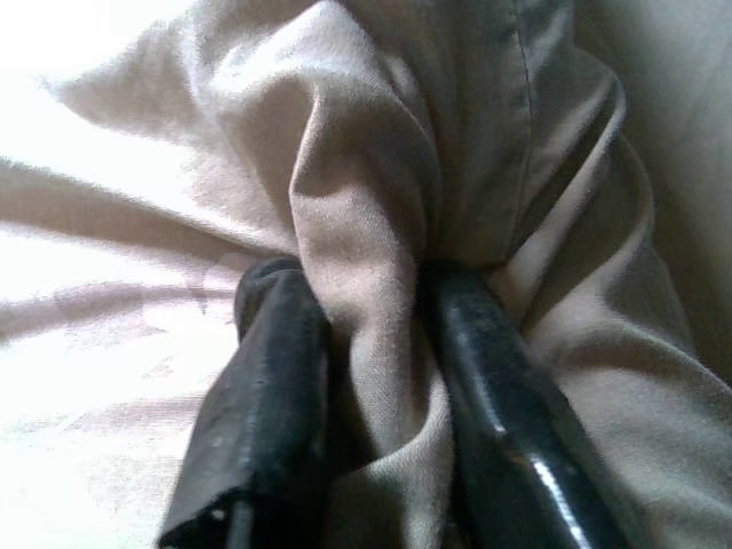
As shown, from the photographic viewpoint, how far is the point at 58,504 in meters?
0.087

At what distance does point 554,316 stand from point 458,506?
0.163 ft

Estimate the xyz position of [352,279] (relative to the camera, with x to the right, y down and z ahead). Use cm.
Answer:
(-0.2, 0.2, 7.3)

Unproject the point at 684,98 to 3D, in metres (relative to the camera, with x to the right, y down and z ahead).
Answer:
(0.126, -0.067, 0.180)

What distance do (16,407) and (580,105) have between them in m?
0.144

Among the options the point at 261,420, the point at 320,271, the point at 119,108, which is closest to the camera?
the point at 261,420

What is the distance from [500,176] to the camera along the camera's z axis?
0.098m

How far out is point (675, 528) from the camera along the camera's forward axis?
70mm

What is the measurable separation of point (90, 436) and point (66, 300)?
3.3 cm

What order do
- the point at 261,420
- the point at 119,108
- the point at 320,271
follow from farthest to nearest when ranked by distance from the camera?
1. the point at 119,108
2. the point at 320,271
3. the point at 261,420

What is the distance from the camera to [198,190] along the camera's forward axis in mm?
101

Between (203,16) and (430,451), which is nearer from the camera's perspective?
(430,451)

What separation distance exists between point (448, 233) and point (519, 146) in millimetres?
25

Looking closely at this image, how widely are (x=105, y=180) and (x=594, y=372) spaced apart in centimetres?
11.3

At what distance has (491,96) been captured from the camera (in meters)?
0.099

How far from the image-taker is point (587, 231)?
0.338 ft

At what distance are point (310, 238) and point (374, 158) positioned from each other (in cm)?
1.7

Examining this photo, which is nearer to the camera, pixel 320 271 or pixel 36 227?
pixel 320 271

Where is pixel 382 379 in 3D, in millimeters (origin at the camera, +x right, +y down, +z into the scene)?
(2, 16, 66)

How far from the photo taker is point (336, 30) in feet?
0.256

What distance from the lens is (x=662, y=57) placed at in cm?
18.8

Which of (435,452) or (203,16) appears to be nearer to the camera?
(435,452)

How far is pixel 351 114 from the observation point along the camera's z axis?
0.072 meters
